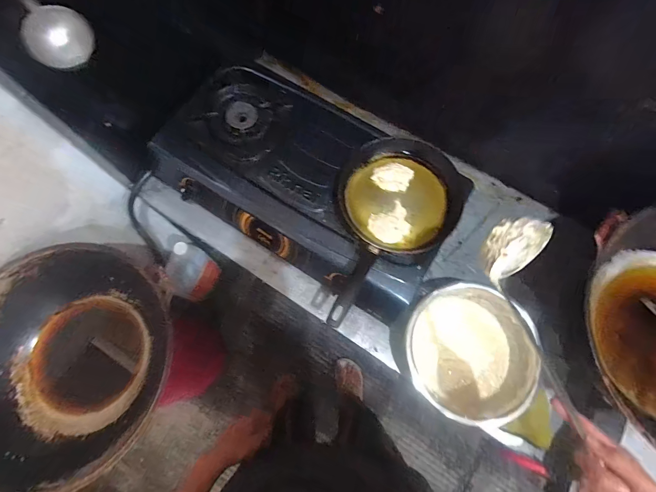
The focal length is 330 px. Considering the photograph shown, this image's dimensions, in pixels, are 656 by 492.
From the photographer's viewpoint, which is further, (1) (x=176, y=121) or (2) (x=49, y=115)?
(1) (x=176, y=121)

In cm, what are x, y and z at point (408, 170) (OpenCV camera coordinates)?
(17.0, -16.0, 70.3)

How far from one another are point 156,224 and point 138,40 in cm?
63.4

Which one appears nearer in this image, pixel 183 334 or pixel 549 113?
pixel 549 113

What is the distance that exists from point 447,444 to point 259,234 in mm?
1106

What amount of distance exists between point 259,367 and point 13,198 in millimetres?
968

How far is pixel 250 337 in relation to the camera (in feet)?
4.535

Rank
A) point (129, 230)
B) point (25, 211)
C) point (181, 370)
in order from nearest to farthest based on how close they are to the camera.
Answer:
point (25, 211) → point (129, 230) → point (181, 370)

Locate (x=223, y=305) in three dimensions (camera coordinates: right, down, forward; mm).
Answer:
(-436, 246, 1378)

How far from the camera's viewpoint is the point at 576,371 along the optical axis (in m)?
0.727

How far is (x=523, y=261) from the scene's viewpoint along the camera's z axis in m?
0.457

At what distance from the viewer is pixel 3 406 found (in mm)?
692

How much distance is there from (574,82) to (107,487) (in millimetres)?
1843

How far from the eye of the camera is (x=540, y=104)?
2.629 feet

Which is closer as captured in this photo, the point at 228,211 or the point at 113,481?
the point at 228,211

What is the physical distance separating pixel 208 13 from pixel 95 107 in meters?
0.311

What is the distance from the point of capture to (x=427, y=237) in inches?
26.48

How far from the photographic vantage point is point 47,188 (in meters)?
0.716

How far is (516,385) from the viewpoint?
691mm

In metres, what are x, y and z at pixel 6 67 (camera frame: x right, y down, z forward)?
(-0.490, -0.271, 0.504)

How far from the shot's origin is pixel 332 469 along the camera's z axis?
898 mm

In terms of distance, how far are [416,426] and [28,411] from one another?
1194 mm

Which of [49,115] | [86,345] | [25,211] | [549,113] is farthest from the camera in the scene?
[86,345]
